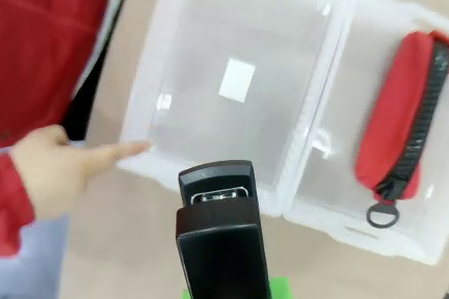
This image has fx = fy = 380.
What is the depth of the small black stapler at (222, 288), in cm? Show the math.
Physical span ≈ 2.6 cm
Endpoints: (190, 293), (268, 282)
Span in pixels = √((268 − 190)² + (293 − 282)²) = 79 px
Depth = focal length × physical span ÷ span in pixels = 380 × 2.6 ÷ 79 = 12.5 cm
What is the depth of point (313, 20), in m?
0.442
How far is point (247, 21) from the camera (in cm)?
45.1
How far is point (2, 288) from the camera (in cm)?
143.3
